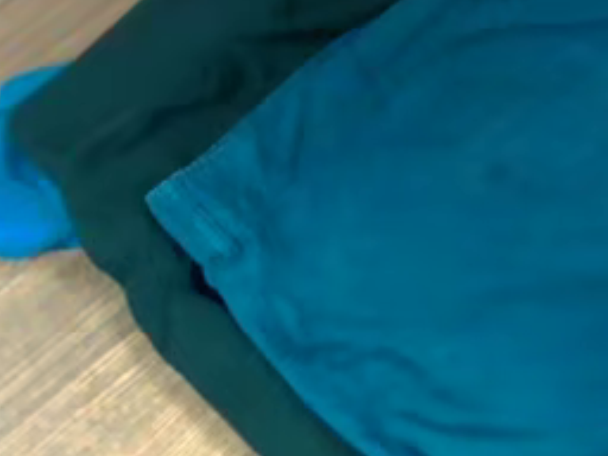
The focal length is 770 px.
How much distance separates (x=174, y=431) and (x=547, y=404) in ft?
0.564

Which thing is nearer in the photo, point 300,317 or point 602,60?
point 300,317

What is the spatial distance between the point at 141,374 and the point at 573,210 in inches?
8.74

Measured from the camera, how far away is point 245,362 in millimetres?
347

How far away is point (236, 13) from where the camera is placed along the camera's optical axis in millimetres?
423

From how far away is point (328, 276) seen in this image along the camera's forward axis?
359 millimetres

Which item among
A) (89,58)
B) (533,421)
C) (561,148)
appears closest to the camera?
(533,421)

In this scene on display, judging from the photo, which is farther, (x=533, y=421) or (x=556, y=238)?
(x=556, y=238)

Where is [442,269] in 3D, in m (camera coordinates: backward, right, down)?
(-0.354, 0.064, 0.020)

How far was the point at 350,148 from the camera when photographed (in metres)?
0.388

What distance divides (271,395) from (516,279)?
0.399ft

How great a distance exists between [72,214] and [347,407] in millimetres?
173

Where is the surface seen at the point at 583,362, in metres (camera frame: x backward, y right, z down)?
(-0.326, 0.119, 0.058)

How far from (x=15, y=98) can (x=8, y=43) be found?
0.064m

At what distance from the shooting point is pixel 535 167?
0.371 meters

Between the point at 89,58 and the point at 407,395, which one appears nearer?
the point at 407,395

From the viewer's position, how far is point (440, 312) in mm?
344

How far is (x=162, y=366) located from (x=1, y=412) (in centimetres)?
8.5

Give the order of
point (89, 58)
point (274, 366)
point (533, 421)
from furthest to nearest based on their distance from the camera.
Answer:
1. point (89, 58)
2. point (274, 366)
3. point (533, 421)

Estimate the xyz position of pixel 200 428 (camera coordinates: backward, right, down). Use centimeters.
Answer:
(-36.2, -5.0, 9.6)

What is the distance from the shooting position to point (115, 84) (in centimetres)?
41.8

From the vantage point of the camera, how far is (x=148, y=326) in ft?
1.215

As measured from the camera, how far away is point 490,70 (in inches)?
15.66
